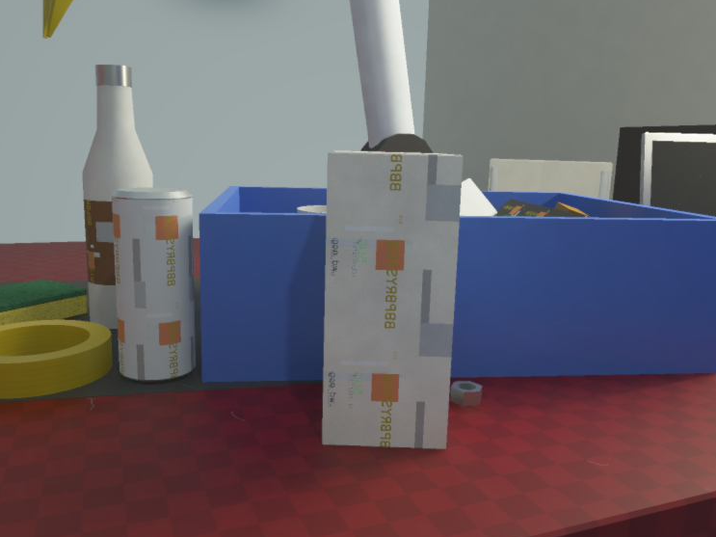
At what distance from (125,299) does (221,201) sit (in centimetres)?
12.4

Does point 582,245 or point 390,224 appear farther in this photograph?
point 582,245

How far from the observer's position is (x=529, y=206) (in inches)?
24.84

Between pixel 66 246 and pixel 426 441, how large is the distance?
833 mm

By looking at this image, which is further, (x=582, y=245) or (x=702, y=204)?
(x=702, y=204)

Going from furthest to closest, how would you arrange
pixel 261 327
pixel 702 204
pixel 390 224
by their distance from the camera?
pixel 702 204 > pixel 261 327 > pixel 390 224

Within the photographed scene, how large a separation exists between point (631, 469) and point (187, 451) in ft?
0.794

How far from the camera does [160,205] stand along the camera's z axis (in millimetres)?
415

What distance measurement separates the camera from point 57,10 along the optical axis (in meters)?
0.807

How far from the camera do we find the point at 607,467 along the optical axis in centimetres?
34.4

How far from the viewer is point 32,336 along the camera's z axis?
48.9 centimetres

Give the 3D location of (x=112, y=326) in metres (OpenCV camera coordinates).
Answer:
(-0.222, 0.052, 0.568)

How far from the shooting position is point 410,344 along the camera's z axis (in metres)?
0.346

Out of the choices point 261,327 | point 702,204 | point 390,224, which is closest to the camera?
point 390,224

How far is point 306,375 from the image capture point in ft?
1.497

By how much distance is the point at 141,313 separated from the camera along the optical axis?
42.6 cm

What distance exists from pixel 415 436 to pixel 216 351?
0.536 feet

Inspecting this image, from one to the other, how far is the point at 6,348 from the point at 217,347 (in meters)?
0.172

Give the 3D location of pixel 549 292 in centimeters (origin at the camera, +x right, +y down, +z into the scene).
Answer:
(14.2, 1.8, 46.8)

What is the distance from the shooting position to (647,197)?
746mm

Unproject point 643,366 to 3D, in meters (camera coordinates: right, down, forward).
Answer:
(0.221, 0.076, 0.490)

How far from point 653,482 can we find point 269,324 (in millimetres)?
256
